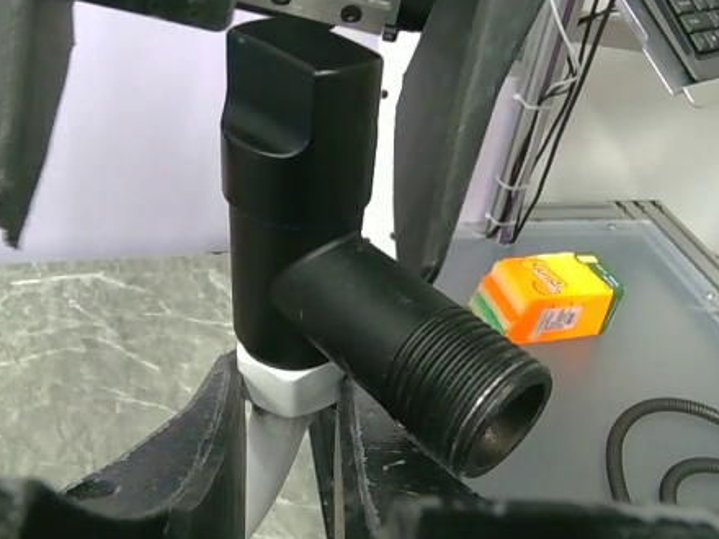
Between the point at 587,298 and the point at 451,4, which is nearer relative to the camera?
the point at 451,4

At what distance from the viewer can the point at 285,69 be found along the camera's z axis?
0.092 m

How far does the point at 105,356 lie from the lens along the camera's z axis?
633 mm

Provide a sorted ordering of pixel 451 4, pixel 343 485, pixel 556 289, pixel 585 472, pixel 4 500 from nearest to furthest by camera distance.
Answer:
pixel 4 500
pixel 343 485
pixel 451 4
pixel 585 472
pixel 556 289

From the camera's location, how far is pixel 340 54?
0.311ft

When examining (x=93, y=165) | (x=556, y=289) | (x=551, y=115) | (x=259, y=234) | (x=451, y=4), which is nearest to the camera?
(x=259, y=234)

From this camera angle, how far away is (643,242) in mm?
911

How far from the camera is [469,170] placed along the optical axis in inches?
5.31

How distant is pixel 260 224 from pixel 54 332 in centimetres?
63.4

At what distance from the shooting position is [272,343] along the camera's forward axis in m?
0.116

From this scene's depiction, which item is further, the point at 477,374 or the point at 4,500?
the point at 477,374

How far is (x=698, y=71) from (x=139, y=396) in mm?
583

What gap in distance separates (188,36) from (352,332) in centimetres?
65.0

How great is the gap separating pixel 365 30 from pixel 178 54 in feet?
1.824

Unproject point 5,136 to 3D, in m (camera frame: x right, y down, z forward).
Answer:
(-0.062, -0.024, 0.110)

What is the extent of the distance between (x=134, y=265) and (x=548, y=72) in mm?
530

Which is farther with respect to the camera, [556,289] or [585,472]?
[556,289]

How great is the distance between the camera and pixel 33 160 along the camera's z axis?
0.121 meters

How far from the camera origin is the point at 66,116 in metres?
0.692

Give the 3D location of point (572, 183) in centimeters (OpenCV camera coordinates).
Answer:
(31.2, -12.5, 95.9)

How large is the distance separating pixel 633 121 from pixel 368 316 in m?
0.933

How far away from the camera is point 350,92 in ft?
0.305

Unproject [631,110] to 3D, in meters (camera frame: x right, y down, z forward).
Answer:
(0.375, -0.219, 0.911)
